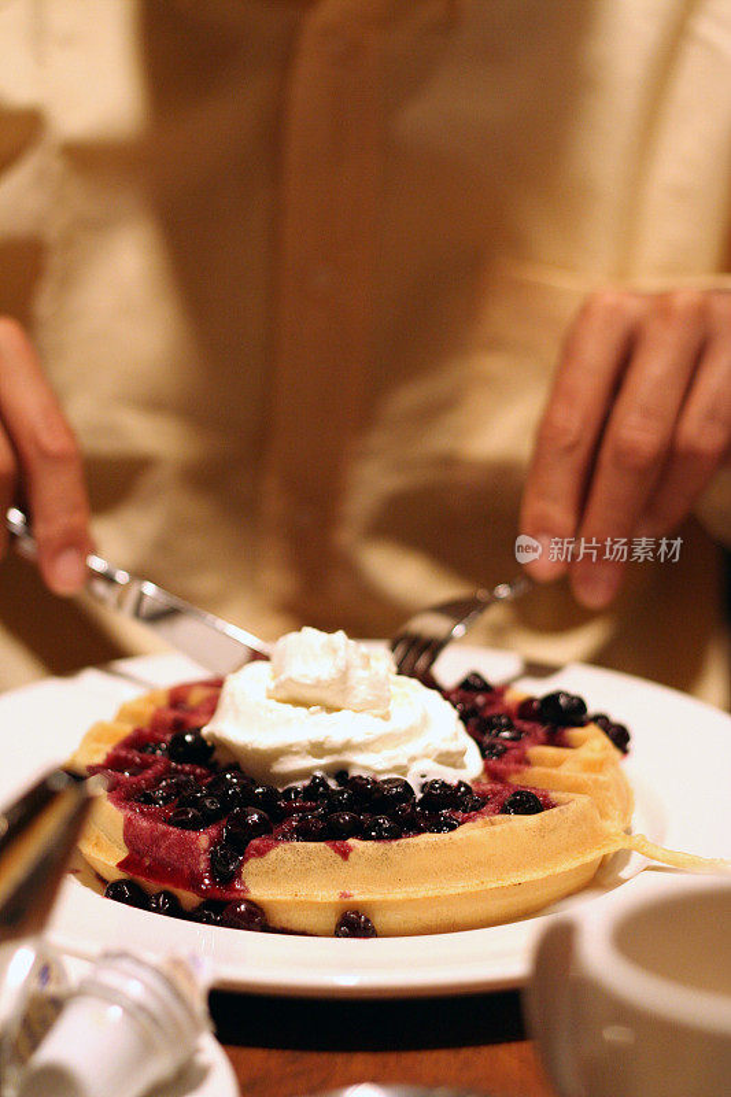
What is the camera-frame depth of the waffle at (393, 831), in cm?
65.1
